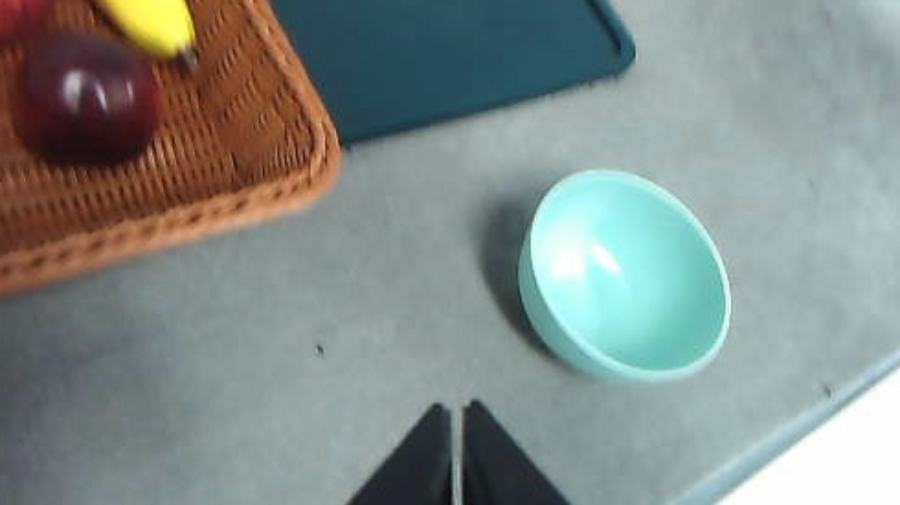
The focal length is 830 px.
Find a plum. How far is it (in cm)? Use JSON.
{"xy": [83, 100], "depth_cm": 35.5}
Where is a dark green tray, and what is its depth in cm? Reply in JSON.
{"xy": [427, 15], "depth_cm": 54.9}
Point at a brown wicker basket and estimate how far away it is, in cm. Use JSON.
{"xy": [252, 134], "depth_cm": 42.5}
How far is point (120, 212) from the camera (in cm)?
39.9
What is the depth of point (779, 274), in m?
0.56
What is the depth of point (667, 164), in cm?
57.1
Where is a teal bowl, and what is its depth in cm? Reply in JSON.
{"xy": [625, 276], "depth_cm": 50.0}
